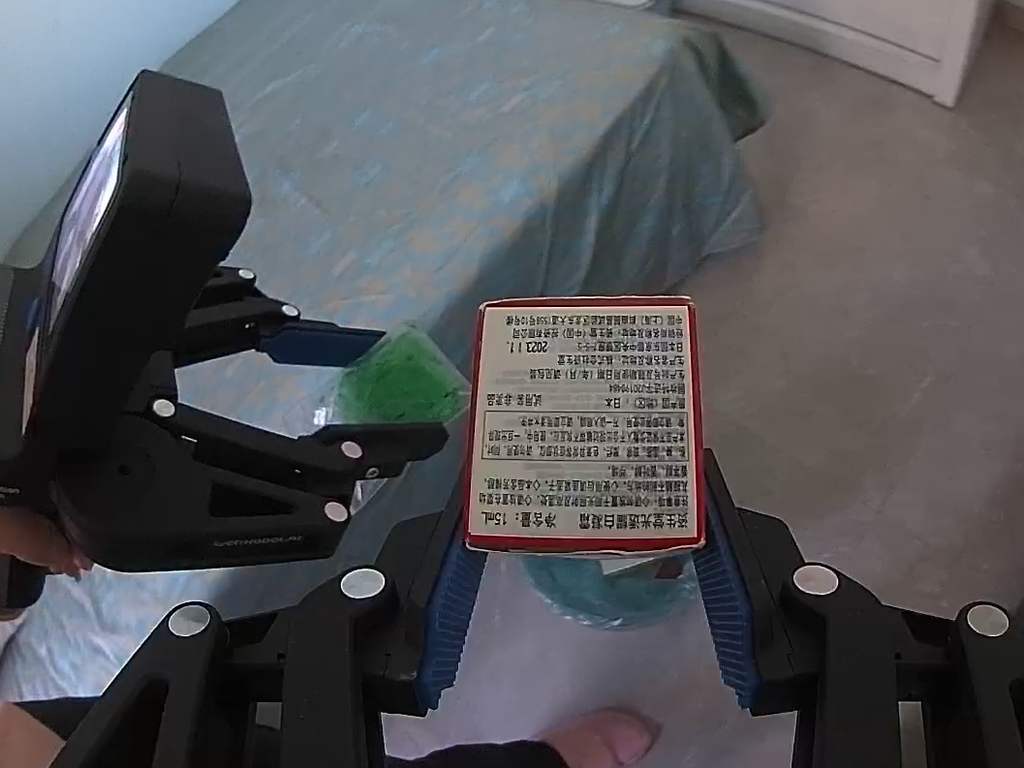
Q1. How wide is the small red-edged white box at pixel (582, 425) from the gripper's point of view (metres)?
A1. The width across the small red-edged white box at pixel (582, 425) works out to 0.039 metres.

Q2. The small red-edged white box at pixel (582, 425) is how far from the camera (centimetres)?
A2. The camera sees the small red-edged white box at pixel (582, 425) at a depth of 9.8 centimetres.

